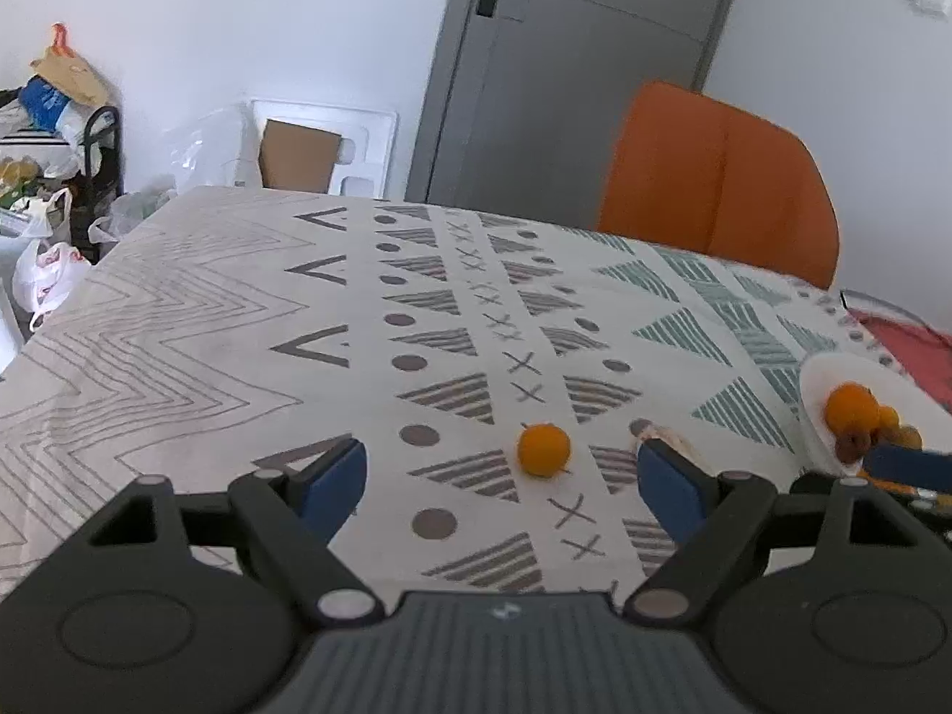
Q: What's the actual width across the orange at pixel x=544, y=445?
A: 25 millimeters
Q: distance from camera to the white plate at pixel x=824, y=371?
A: 341 millimeters
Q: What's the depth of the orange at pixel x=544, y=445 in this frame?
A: 242 millimeters
